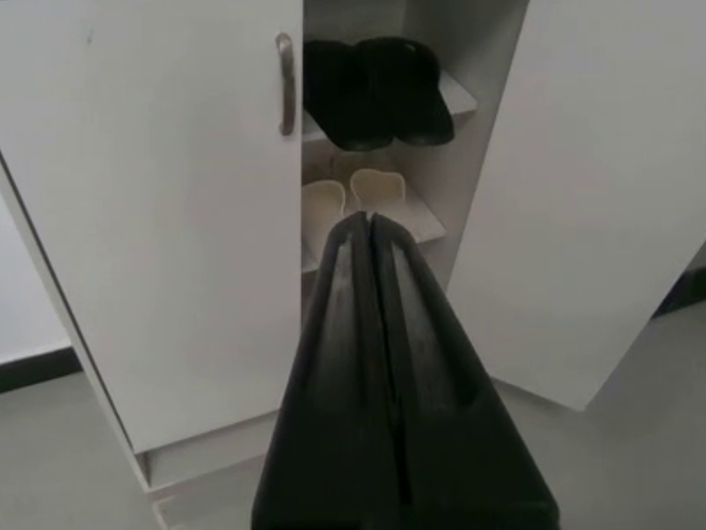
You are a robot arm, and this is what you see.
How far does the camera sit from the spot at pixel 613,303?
About 65.6 cm.
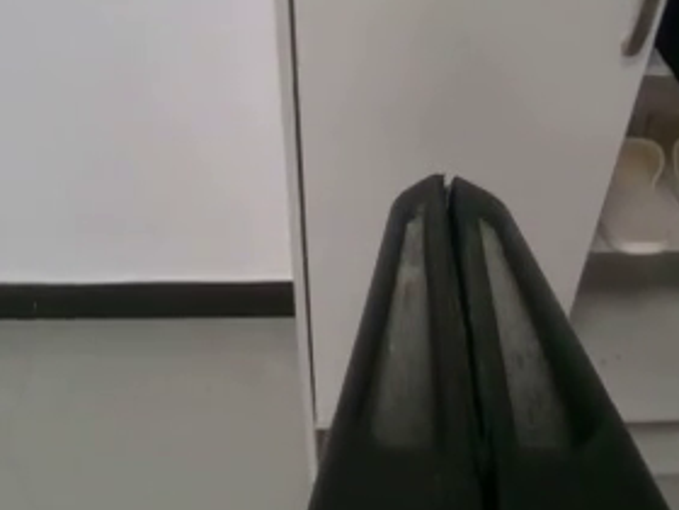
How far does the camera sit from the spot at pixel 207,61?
About 77.6 cm.
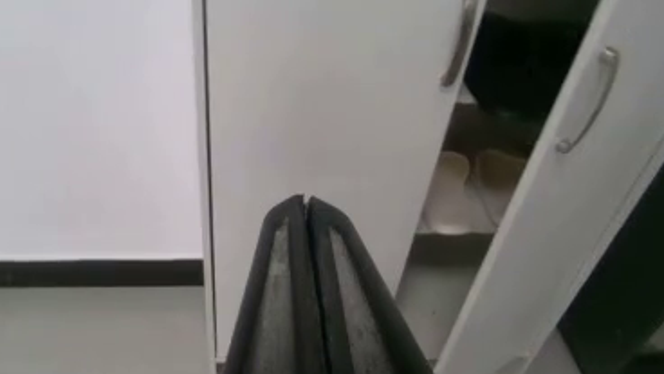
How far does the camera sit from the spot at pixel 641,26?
About 45.5 cm.
